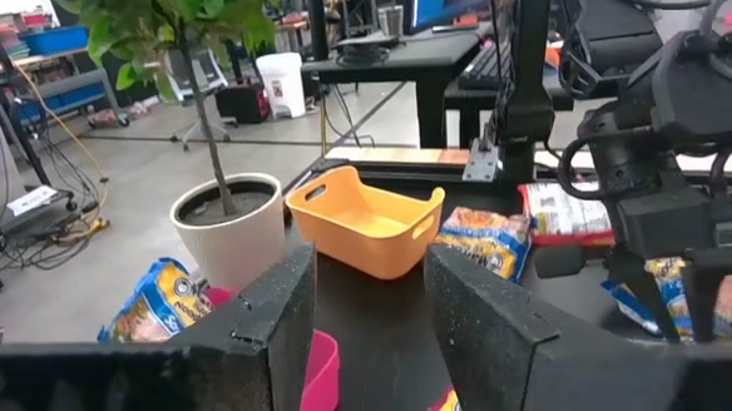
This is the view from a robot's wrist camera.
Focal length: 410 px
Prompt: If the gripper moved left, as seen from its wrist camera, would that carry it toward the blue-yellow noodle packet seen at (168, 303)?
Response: yes

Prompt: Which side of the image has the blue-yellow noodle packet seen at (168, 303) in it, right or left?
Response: left

